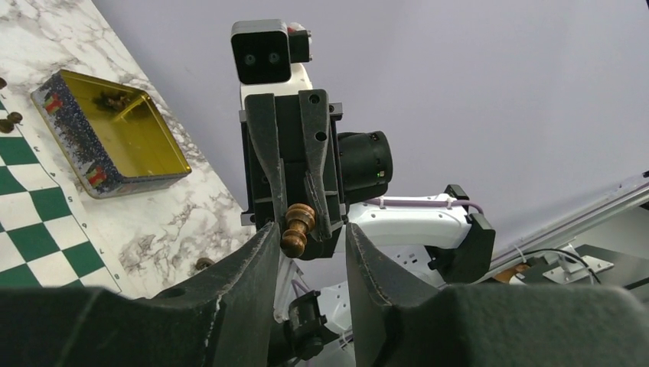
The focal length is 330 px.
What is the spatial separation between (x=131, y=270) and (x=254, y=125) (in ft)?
1.092

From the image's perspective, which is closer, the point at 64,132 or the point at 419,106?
the point at 64,132

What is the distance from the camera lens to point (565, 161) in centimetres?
76.5

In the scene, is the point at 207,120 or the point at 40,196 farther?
the point at 207,120

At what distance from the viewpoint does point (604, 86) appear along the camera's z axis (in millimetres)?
710

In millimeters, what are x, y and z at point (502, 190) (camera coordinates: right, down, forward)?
(422, 8, 797)

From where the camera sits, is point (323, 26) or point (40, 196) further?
point (323, 26)

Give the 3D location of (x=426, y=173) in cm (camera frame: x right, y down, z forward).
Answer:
(23.8, -3.2, 79.7)

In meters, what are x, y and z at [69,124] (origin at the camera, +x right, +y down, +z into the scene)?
(-0.338, -0.083, 0.429)

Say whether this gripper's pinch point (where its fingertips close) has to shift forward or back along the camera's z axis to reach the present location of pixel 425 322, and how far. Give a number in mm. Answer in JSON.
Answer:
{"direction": "back", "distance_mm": 112}

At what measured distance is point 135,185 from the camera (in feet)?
1.572

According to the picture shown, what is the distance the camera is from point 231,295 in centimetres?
7.0

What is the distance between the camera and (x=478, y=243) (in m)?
0.430

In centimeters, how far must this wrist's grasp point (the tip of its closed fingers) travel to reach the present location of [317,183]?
4.7

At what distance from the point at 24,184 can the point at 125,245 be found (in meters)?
0.131

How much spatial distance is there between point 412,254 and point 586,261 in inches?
21.26

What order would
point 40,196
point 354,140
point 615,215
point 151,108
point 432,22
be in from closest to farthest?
point 354,140 < point 40,196 < point 151,108 < point 432,22 < point 615,215

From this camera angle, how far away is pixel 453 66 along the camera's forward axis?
2.362 ft

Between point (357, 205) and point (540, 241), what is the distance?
2.073 feet

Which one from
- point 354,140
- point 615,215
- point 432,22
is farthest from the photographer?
point 615,215

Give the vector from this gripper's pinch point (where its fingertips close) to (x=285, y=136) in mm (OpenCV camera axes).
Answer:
(-24, -56, 93)

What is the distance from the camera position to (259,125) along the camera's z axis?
22.7 cm

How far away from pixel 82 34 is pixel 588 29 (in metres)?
0.994

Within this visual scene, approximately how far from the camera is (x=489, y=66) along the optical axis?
0.714 metres

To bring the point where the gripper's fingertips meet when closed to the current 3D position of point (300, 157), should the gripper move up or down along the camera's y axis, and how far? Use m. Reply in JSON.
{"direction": "up", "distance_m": 0.040}

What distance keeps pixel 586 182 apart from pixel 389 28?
0.585 meters

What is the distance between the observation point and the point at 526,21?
68.2 centimetres
